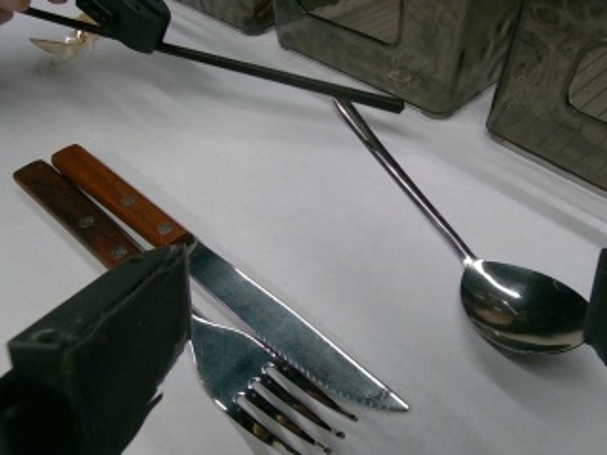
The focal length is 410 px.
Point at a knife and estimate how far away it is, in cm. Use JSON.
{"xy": [287, 334], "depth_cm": 14.6}
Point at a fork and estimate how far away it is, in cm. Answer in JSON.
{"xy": [243, 370], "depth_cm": 13.7}
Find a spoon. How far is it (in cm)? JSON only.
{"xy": [524, 309], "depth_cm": 14.0}
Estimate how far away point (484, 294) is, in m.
0.149
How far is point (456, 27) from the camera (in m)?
0.196
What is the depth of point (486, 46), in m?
0.220
